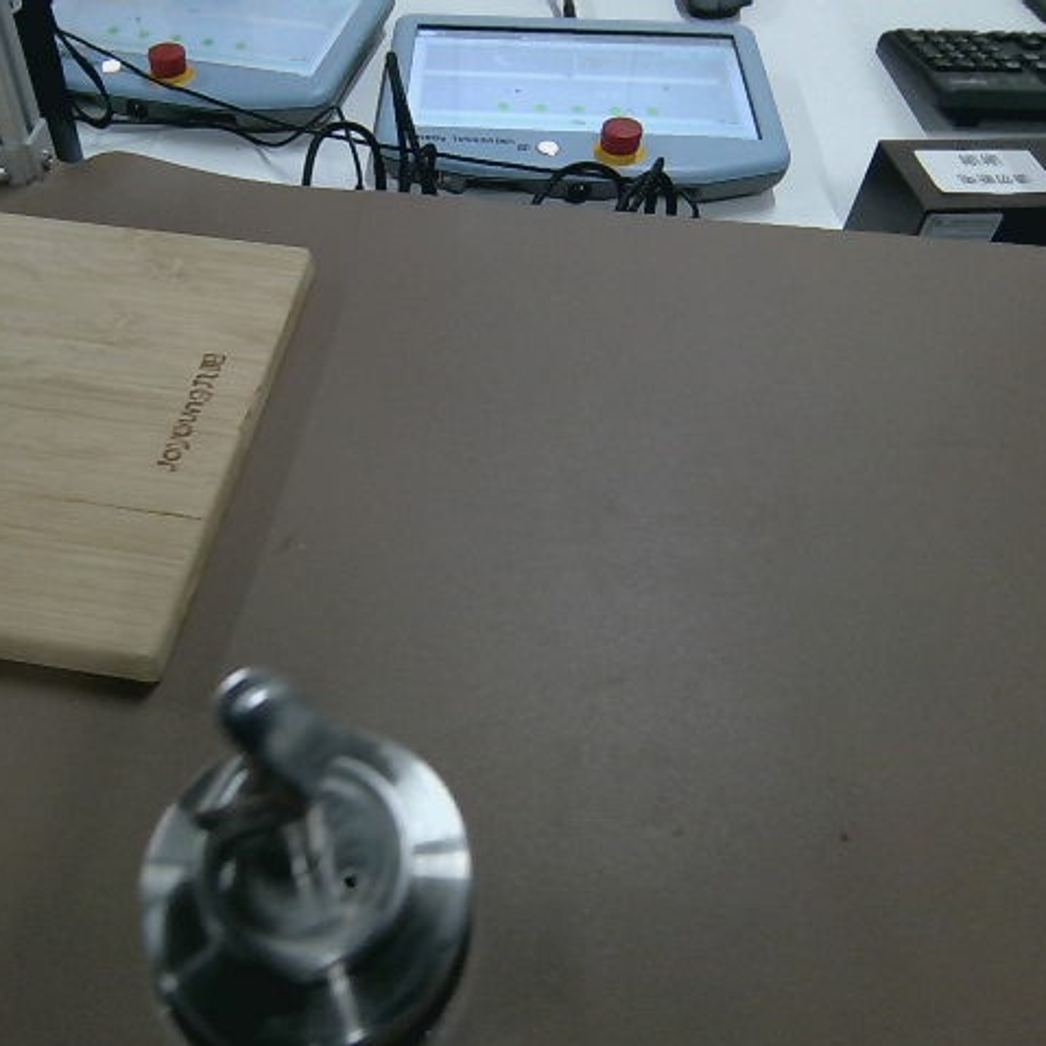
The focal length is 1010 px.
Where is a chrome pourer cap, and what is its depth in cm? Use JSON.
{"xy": [306, 878], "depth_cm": 15.8}
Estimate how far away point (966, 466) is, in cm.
43.5
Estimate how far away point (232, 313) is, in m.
0.465
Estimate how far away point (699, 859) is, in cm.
32.5
